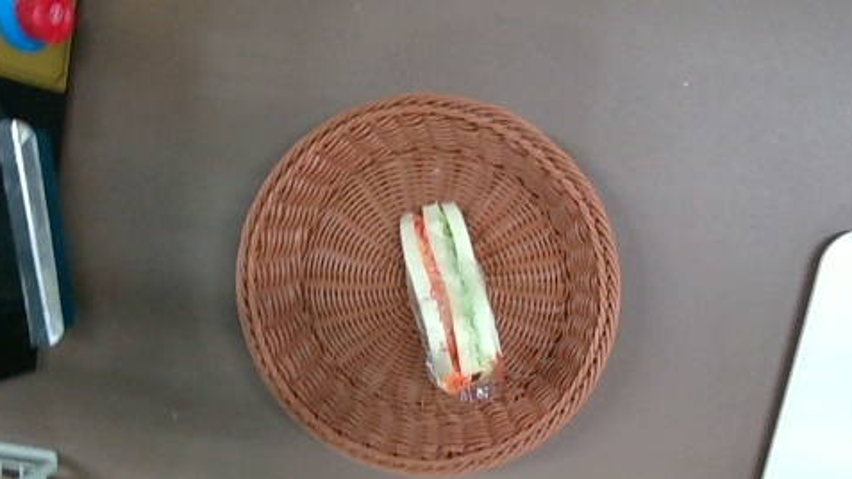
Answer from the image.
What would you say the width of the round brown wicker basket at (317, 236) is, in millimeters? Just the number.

295

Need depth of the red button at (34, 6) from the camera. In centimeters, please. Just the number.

49.1

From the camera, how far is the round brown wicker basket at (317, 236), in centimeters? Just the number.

56.5

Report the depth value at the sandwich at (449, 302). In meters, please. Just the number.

0.493

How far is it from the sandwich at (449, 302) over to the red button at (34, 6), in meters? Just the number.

0.363

